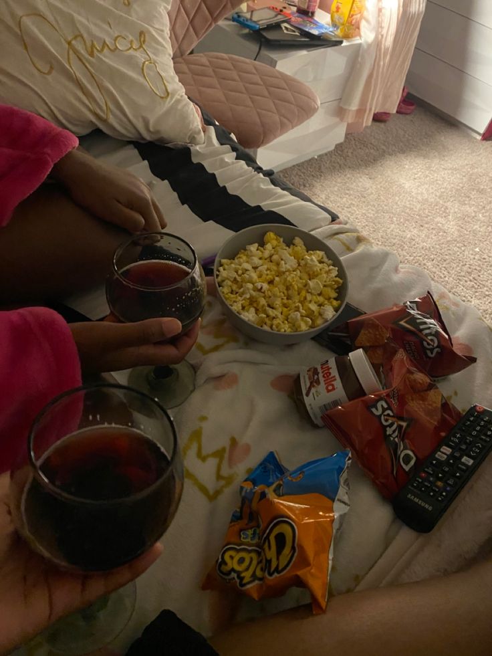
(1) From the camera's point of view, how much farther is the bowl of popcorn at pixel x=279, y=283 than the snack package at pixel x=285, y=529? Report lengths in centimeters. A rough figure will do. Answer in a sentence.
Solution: My estimate is 20 centimetres.
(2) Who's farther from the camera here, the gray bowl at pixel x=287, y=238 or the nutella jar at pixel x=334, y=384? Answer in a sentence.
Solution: The gray bowl is the more distant one.
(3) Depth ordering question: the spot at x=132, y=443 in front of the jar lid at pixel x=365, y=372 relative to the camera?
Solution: yes
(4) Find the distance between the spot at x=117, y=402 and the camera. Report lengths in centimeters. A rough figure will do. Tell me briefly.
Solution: Around 62 centimetres.
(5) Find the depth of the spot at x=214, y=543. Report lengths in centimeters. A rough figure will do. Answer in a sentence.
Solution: I'd estimate 76 centimetres.
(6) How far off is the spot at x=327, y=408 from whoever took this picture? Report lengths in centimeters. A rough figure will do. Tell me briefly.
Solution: 81 centimetres from the camera.
